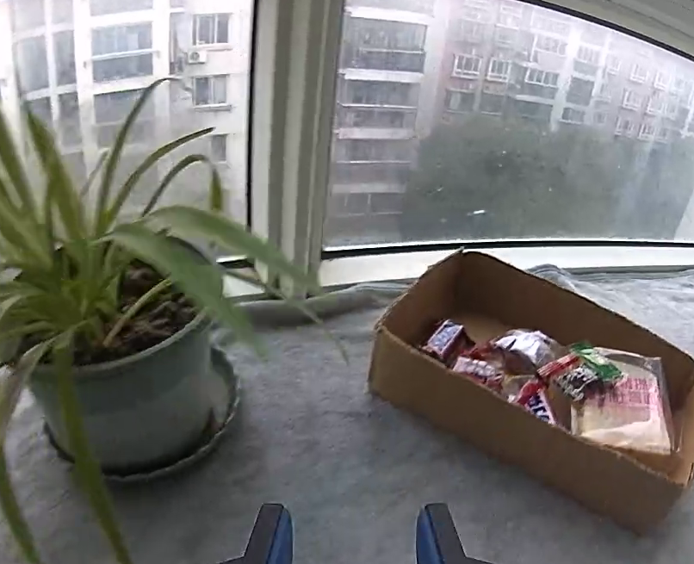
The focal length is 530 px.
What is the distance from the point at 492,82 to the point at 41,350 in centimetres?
45.4

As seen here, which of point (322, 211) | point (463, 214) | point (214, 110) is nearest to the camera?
point (214, 110)

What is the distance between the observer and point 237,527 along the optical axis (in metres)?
0.300

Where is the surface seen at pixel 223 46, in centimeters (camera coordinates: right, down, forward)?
(-9.9, -19.7, 39.8)

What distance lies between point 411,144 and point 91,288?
33.8 cm

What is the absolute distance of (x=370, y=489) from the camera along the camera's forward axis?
0.334m

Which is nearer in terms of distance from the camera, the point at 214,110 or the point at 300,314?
the point at 214,110

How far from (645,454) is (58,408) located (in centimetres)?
39.9

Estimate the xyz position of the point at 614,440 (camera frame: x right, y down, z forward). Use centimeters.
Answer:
(19.6, 10.8, 33.8)

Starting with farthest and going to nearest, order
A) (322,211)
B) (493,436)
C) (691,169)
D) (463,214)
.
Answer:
(691,169) → (463,214) → (322,211) → (493,436)

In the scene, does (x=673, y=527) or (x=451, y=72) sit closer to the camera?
(x=673, y=527)

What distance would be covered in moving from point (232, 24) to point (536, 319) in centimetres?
37.5

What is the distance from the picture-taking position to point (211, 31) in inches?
15.24

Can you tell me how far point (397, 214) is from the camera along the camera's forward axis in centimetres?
54.3

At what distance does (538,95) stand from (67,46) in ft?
1.451

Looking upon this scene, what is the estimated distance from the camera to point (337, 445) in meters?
0.364

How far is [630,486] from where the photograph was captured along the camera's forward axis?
29.9 cm

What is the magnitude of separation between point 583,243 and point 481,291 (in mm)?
238

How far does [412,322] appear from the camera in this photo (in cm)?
44.7

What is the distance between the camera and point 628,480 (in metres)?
0.297

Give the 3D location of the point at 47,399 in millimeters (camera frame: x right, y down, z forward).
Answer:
(-176, 61, 269)

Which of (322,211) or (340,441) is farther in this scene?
(322,211)

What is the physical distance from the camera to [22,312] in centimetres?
25.2
